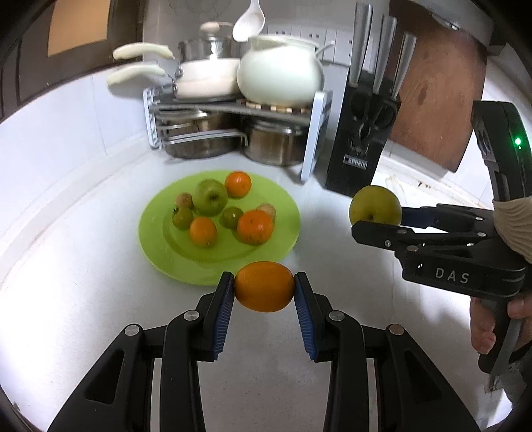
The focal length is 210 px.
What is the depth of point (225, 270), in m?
0.21
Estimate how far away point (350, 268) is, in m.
0.24
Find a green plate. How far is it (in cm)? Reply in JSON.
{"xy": [169, 248], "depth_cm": 23.1}
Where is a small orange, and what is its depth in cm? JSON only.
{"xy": [255, 225], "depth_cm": 23.3}
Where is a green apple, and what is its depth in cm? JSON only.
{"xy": [374, 203], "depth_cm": 15.0}
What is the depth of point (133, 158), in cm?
41.6
